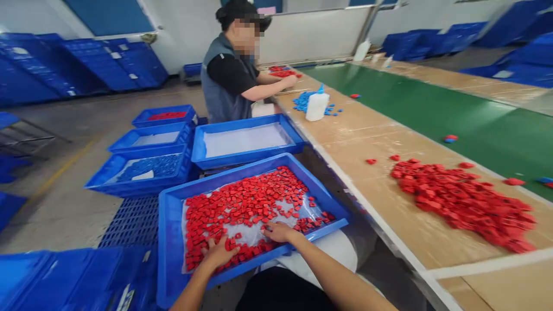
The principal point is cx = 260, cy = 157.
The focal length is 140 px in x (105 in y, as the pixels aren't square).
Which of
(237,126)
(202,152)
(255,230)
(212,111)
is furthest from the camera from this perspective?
(212,111)

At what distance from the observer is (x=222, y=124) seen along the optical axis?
974mm

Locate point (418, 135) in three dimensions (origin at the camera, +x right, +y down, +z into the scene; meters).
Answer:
(0.638, -0.120, 0.557)

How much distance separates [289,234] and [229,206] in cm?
32.5

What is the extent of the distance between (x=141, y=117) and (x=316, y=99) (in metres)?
2.188

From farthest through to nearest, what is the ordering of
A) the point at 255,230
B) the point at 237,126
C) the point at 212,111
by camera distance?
the point at 212,111, the point at 237,126, the point at 255,230

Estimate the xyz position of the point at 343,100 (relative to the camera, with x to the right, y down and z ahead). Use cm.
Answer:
(49.0, -45.6, 81.8)

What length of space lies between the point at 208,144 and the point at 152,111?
1532mm

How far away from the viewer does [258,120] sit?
970mm

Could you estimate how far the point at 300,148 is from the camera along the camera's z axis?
0.765 metres

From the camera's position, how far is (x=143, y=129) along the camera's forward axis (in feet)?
5.259

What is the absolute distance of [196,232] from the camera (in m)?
0.544

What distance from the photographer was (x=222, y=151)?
1027 millimetres

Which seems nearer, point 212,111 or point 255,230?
point 255,230

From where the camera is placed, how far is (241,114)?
1.010 m

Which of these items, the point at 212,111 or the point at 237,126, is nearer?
the point at 237,126

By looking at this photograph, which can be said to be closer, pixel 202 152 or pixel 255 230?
pixel 255 230

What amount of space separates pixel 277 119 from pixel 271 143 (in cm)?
23.4

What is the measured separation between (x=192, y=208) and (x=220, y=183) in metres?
0.183

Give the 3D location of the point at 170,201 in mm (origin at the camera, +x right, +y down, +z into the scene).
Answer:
(-392, 248, 598)

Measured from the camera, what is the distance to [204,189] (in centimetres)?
67.8

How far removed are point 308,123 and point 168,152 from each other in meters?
1.310

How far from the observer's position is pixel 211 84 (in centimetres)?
86.6
